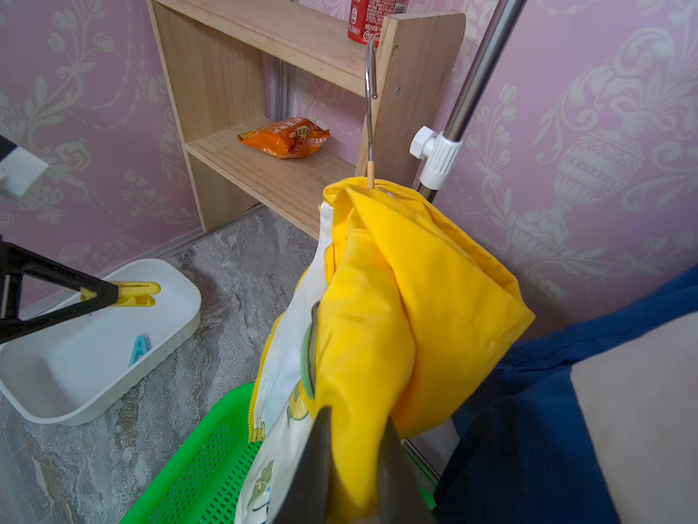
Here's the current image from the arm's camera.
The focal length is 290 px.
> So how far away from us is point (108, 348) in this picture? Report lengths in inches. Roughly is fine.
19 inches
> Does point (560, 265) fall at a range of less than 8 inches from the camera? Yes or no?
No
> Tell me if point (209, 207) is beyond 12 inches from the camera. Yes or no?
Yes
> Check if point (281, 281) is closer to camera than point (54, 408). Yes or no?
No
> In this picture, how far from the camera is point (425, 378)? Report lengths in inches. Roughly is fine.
4 inches
